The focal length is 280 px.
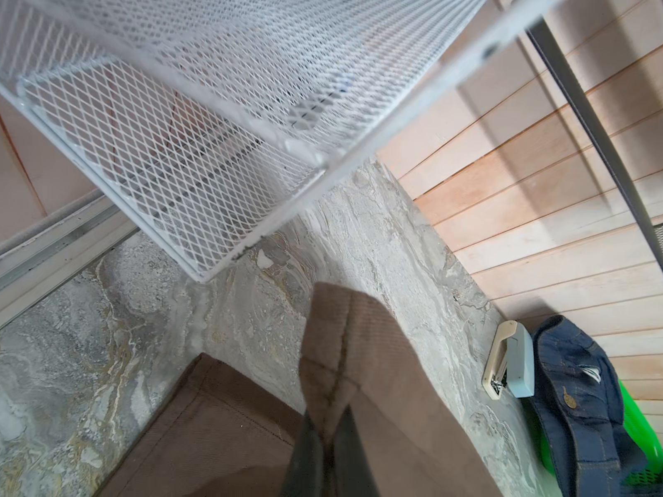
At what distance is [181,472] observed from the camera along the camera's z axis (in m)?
0.220

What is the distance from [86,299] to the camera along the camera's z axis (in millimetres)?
221

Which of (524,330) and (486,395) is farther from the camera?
(524,330)

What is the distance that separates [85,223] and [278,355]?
0.725 ft

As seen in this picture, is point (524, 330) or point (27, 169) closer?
point (27, 169)

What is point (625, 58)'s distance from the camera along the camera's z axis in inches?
12.97

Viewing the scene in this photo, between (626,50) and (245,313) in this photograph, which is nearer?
(245,313)

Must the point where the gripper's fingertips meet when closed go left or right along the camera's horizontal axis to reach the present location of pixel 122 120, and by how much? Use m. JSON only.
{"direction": "left", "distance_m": 0.112}

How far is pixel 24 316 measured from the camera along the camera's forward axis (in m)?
0.198

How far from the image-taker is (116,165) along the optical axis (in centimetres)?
13.9

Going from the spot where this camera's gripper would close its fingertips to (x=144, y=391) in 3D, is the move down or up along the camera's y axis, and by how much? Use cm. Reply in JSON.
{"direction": "down", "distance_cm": 5.7}

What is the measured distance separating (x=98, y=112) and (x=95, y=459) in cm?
22.3

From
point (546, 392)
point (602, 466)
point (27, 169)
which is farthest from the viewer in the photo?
point (546, 392)

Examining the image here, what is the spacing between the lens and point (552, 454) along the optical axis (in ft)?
1.486

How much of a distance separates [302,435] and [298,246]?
285 millimetres

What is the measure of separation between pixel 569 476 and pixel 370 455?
1.909 feet

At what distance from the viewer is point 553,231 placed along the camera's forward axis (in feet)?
1.565

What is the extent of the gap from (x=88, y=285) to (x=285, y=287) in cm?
17.8

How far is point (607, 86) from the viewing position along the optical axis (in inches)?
13.73

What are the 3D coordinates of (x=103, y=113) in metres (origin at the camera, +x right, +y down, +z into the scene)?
(-0.117, -0.065, 0.142)

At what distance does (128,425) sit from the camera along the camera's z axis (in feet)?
0.694

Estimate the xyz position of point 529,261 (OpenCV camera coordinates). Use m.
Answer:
(0.370, 0.023, 0.526)

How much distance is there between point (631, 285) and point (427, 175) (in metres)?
0.378

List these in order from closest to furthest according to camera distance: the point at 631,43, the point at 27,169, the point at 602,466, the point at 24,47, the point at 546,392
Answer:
the point at 24,47, the point at 27,169, the point at 631,43, the point at 602,466, the point at 546,392

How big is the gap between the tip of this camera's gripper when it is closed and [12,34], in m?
0.185

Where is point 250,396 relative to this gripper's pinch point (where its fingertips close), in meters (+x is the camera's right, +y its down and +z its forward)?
(-0.077, 0.081, 0.174)

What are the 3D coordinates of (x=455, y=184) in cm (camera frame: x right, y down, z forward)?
(21.9, -10.6, 50.0)
